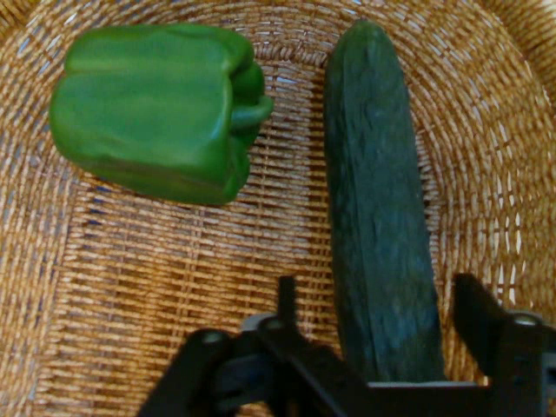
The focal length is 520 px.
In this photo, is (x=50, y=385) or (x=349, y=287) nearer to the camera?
(x=349, y=287)

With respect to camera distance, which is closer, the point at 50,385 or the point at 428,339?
the point at 428,339

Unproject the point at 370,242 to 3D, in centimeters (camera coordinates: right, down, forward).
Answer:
(3.5, 1.3, 19.8)

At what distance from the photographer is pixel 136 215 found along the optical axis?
25.4 centimetres

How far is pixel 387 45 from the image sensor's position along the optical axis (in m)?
0.230

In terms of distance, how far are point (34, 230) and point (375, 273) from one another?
15.8cm

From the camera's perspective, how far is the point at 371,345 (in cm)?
18.8

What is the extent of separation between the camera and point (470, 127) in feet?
0.766

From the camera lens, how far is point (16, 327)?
0.237 meters

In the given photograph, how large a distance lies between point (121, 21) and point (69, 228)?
101 mm

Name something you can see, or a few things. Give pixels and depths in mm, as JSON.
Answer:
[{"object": "cucumber", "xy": [379, 226], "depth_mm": 199}, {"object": "green bell pepper", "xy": [156, 108], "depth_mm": 199}, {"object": "basket", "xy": [173, 287], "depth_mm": 249}]

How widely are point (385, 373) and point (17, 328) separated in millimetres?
162

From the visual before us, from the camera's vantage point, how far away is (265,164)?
0.257 metres

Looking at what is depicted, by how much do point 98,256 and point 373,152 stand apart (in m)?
0.137

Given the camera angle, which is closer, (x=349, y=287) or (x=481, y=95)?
(x=349, y=287)

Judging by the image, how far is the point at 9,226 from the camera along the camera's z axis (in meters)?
0.240

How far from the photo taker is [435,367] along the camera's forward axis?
0.613 feet

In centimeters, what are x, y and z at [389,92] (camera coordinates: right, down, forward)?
(4.6, -4.8, 21.9)
